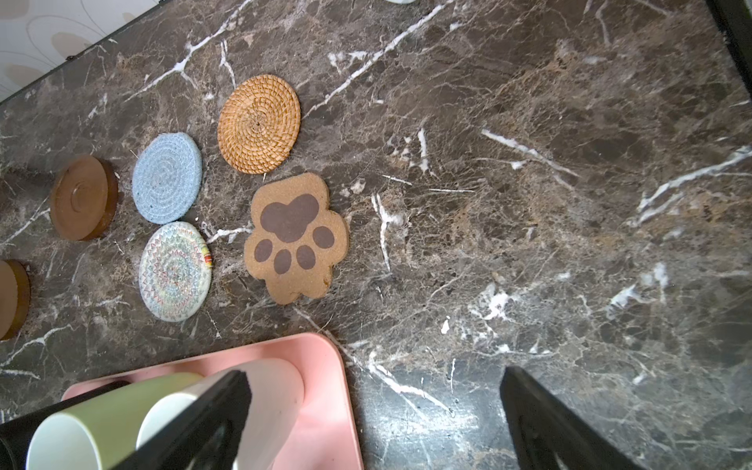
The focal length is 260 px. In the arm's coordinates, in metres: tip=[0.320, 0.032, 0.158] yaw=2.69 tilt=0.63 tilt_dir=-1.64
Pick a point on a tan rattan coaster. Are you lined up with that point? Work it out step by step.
Tan rattan coaster: pixel (259, 116)
Spot straight below the gripper: (419, 314)
Error right in the image: about -0.173 m
Error up in the image: about 0.194 m
Image right, in the arm's axes = (cos(yaw), sin(yaw)) = (cos(2.69), sin(2.69)) = (-0.900, 0.436)
Image up, in the arm's axes = (-sin(yaw), cos(yaw)) = (-0.436, -0.900)
Move = error right * image right + error up * image up = -0.173 * (-0.900, 0.436) + 0.194 * (-0.436, -0.900) = (0.071, -0.250) m
Goal = tip + move = (0.320, 0.032) + (0.071, -0.250) = (0.391, -0.218) m
Length of the move = sqrt(0.071^2 + (-0.250)^2) = 0.260 m
Lined up (within 0.02 m)? 0.260 >= 0.02, so no
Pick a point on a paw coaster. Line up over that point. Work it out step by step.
Paw coaster: pixel (299, 240)
Spot straight below the gripper: (419, 314)
Error right in the image: about -0.120 m
Error up in the image: about 0.063 m
Image right, in the arm's axes = (cos(yaw), sin(yaw)) = (cos(2.69), sin(2.69)) = (-0.900, 0.436)
Image up, in the arm's axes = (-sin(yaw), cos(yaw)) = (-0.436, -0.900)
Move = error right * image right + error up * image up = -0.120 * (-0.900, 0.436) + 0.063 * (-0.436, -0.900) = (0.081, -0.109) m
Goal = tip + move = (0.320, 0.032) + (0.081, -0.109) = (0.401, -0.077) m
Length of the move = sqrt(0.081^2 + (-0.109)^2) = 0.136 m
Lined up to begin with (within 0.02 m)? 0.136 >= 0.02, so no
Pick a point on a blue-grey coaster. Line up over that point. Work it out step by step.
Blue-grey coaster: pixel (168, 165)
Spot straight below the gripper: (419, 314)
Error right in the image: about -0.299 m
Error up in the image: about 0.152 m
Image right, in the arm's axes = (cos(yaw), sin(yaw)) = (cos(2.69), sin(2.69)) = (-0.900, 0.436)
Image up, in the arm's axes = (-sin(yaw), cos(yaw)) = (-0.436, -0.900)
Move = error right * image right + error up * image up = -0.299 * (-0.900, 0.436) + 0.152 * (-0.436, -0.900) = (0.203, -0.267) m
Goal = tip + move = (0.320, 0.032) + (0.203, -0.267) = (0.523, -0.235) m
Length of the move = sqrt(0.203^2 + (-0.267)^2) = 0.335 m
Lined up to begin with (within 0.02 m)? 0.335 >= 0.02, so no
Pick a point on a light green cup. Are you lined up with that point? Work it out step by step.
Light green cup: pixel (95, 446)
Spot straight below the gripper: (419, 314)
Error right in the image: about -0.213 m
Error up in the image: about -0.078 m
Image right, in the arm's axes = (cos(yaw), sin(yaw)) = (cos(2.69), sin(2.69)) = (-0.900, 0.436)
Image up, in the arm's axes = (-sin(yaw), cos(yaw)) = (-0.436, -0.900)
Move = error right * image right + error up * image up = -0.213 * (-0.900, 0.436) + (-0.078) * (-0.436, -0.900) = (0.226, -0.023) m
Goal = tip + move = (0.320, 0.032) + (0.226, -0.023) = (0.546, 0.009) m
Length of the move = sqrt(0.226^2 + (-0.023)^2) = 0.227 m
Lined up (within 0.02 m)? 0.227 >= 0.02, so no
